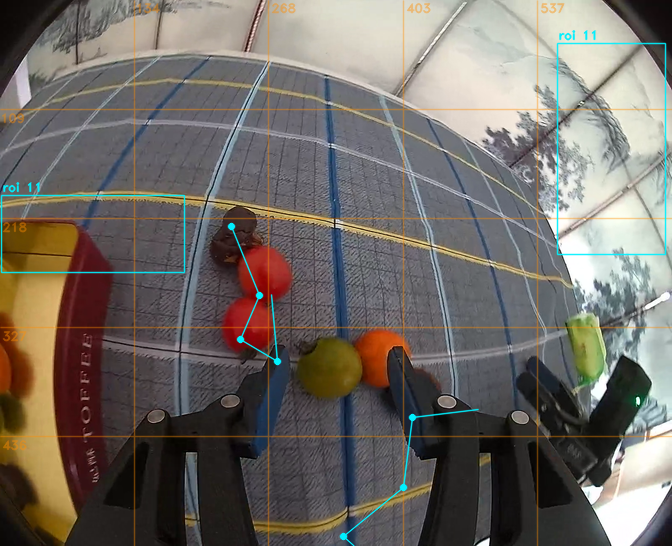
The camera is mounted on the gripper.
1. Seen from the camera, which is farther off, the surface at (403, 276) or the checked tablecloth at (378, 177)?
the checked tablecloth at (378, 177)
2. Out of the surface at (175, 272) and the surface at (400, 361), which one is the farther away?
the surface at (175, 272)
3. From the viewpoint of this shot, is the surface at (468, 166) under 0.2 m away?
nope
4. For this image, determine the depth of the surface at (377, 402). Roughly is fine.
0.16 m
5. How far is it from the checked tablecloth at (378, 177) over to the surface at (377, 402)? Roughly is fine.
0.22 m
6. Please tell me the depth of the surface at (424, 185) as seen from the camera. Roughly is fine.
0.29 m
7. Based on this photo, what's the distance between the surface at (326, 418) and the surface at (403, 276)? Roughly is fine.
0.13 m
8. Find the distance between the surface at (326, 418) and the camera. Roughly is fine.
0.15 m
